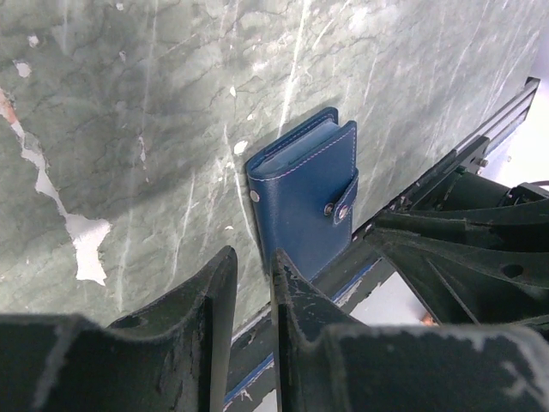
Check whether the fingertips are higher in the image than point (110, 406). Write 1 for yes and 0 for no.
1

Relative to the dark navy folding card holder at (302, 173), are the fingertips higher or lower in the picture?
lower

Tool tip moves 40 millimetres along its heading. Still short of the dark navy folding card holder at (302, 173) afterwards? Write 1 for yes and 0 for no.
1

